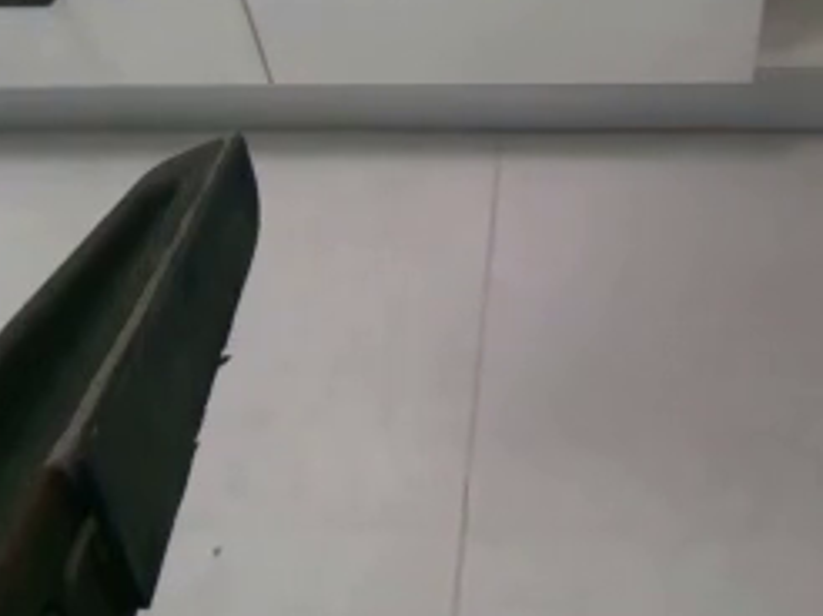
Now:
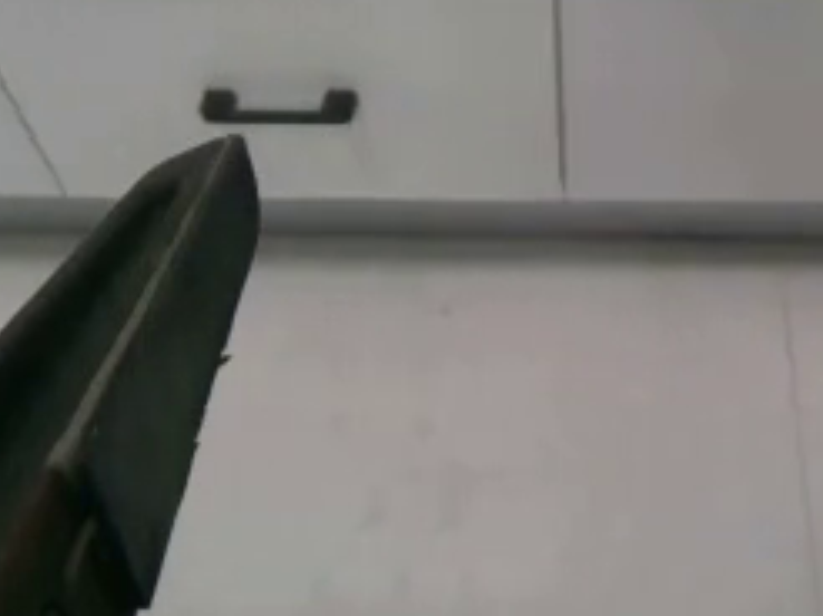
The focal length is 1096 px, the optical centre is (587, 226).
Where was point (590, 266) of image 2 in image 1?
[325, 158]
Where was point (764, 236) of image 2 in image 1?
[493, 132]
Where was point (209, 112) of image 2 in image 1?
out of view
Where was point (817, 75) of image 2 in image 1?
out of view
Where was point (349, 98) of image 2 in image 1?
out of view
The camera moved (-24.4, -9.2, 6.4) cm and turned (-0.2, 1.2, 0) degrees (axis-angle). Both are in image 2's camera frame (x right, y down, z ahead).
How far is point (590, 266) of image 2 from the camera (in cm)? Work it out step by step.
Same point in image 1: (325, 158)
Lens distortion: small
Corrected for the turn = (325, 158) rotated by (0.2, -1.2, 0) degrees = (301, 154)
Parallax in x = 301 - 590 = -289 px
Pixels from centre = 301 - 587 = -286 px
Depth = (focal length * move right - pixels from centre * move ahead) / parallax = (1096 * (-24.4) - (-286) * 6.4) / (-289) = (-26742.4 - (-1830.4)) / (-289) = -24912 / (-289) = 86.2 cm
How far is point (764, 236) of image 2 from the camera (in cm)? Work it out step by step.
Same point in image 1: (493, 132)
Lens distortion: small
Corrected for the turn = (493, 132) rotated by (0.2, -1.2, 0) degrees = (470, 128)
Parallax in x = 470 - 764 = -294 px
Pixels from centre = 470 - 587 = -117 px
Depth = (focal length * move right - pixels from centre * move ahead) / parallax = (1096 * (-24.4) - (-117) * 6.4) / (-294) = (-26742.4 - (-748.8)) / (-294) = -25993.6 / (-294) = 88.4 cm
